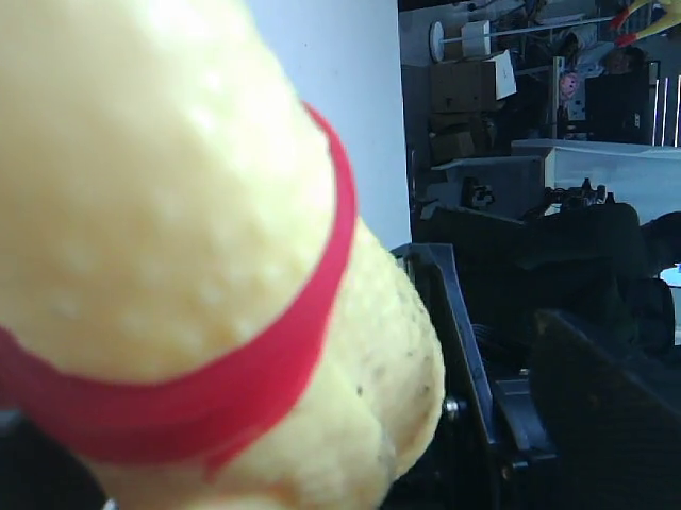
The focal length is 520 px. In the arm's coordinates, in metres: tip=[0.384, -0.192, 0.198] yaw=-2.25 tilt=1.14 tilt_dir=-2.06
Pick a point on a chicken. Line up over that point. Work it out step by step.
Chicken: pixel (154, 369)
Where the gripper would land: left of the picture
Error right in the picture ≈ -0.054 m (as if seen from straight overhead; perspective puts the point's pixel right of the landing spot)
Error up in the picture ≈ 0.022 m
Picture right, in the arm's axes = (cos(yaw), sin(yaw)) = (cos(-2.25), sin(-2.25)) = (-0.628, -0.778)
Picture up, in the arm's axes = (-sin(yaw), cos(yaw)) = (0.778, -0.628)
Move = error right × picture right + error up × picture up = -0.054 × (-0.628, -0.778) + 0.022 × (0.778, -0.628) = (0.051, 0.028) m
New position = tip + move = (0.384, -0.192) + (0.051, 0.028) = (0.435, -0.164) m
Distance to move = √(0.051² + 0.028²) = 0.058 m
Lined up before the move (within 0.02 m)? 0.058 ≥ 0.02, so no
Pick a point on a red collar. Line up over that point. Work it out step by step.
Red collar: pixel (79, 414)
Where the gripper would land: left of the picture
Error right in the picture ≈ -0.057 m (as if seen from straight overhead; perspective puts the point's pixel right of the landing spot)
Error up in the picture ≈ 0.015 m
Picture right, in the arm's axes = (cos(yaw), sin(yaw)) = (cos(-2.25), sin(-2.25)) = (-0.628, -0.778)
Picture up, in the arm's axes = (-sin(yaw), cos(yaw)) = (0.778, -0.628)
Move = error right × picture right + error up × picture up = -0.057 × (-0.628, -0.778) + 0.015 × (0.778, -0.628) = (0.047, 0.035) m
New position = tip + move = (0.384, -0.192) + (0.047, 0.035) = (0.431, -0.157) m
Distance to move = √(0.047² + 0.035²) = 0.059 m
Lined up before the move (within 0.02 m)? 0.059 ≥ 0.02, so no
